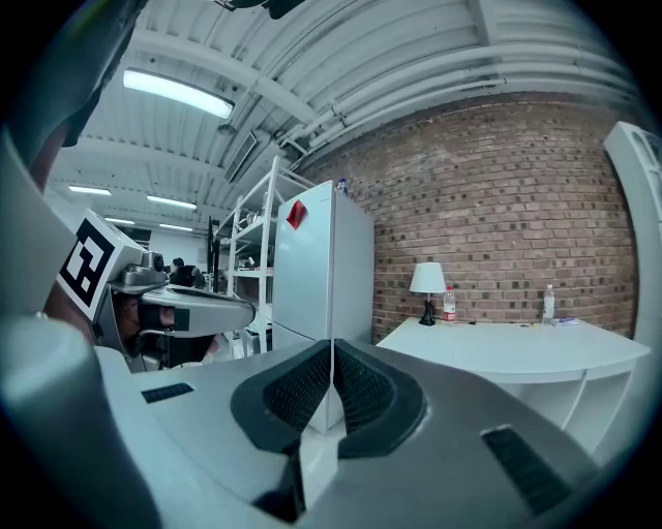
Work out how far the point at (393, 254) is from the camera's viewpoint. I need it in m. Answer in a sentence.
The depth is 1.13 m.
Compare the point at (201, 161) with the point at (381, 248): which one is closer to the camera? Answer in a sentence.
It's the point at (381, 248).
Is the point at (235, 180) or the point at (383, 303) the nearer one? Answer in a sentence.
The point at (383, 303) is nearer the lens.
